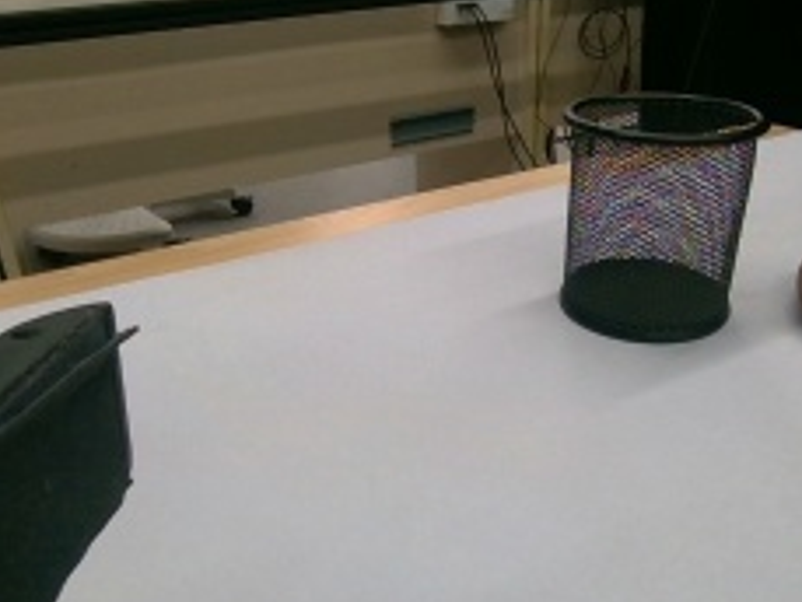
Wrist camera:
(1) From which side should air be blown at the cup to move it toward the photo's middle, right or left?
Solution: Right
(2) If an object sitting exactly at the photo's centre swapped places with the cup, which way would that object move, right or left?
Solution: Right
